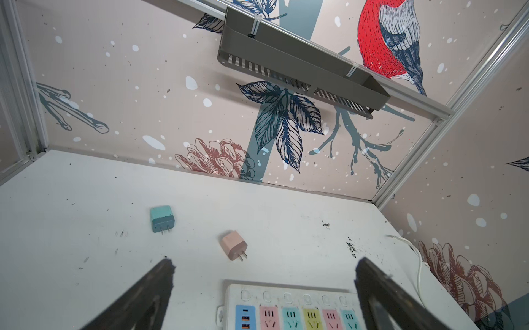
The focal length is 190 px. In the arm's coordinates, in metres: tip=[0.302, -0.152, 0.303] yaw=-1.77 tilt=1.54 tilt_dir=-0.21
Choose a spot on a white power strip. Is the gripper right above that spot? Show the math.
White power strip: at (258, 307)
Spot straight below the gripper: below the picture
Offset right in the picture ~ 0.087 m
Offset up in the picture ~ 0.109 m
Picture right, in the arm's axes = (cos(yaw), sin(yaw)) = (cos(-1.77), sin(-1.77)) = (-0.198, -0.980)
Picture up, in the arm's axes = (-sin(yaw), cos(yaw)) = (0.980, -0.198)
Move = offset right * picture right + offset up * picture up = 0.087 * (-0.198, -0.980) + 0.109 * (0.980, -0.198) = (0.090, -0.107) m
Goal = tip + move = (0.302, -0.152) + (0.090, -0.107) = (0.392, -0.259) m
Distance to move = sqrt(0.090**2 + (-0.107)**2) = 0.140 m
Lined up (within 0.02 m)? 0.140 >= 0.02, so no
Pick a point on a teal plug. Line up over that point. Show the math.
Teal plug: at (162, 218)
Spot straight below the gripper: below the picture
Offset right in the picture ~ -0.128 m
Offset up in the picture ~ 0.235 m
Picture right, in the arm's axes = (cos(yaw), sin(yaw)) = (cos(-1.77), sin(-1.77)) = (-0.198, -0.980)
Picture up, in the arm's axes = (-sin(yaw), cos(yaw)) = (0.980, -0.198)
Move = offset right * picture right + offset up * picture up = -0.128 * (-0.198, -0.980) + 0.235 * (0.980, -0.198) = (0.256, 0.079) m
Goal = tip + move = (0.302, -0.152) + (0.256, 0.079) = (0.558, -0.073) m
Distance to move = sqrt(0.256**2 + 0.079**2) = 0.268 m
Lined up already (within 0.02 m)? 0.268 >= 0.02, so no
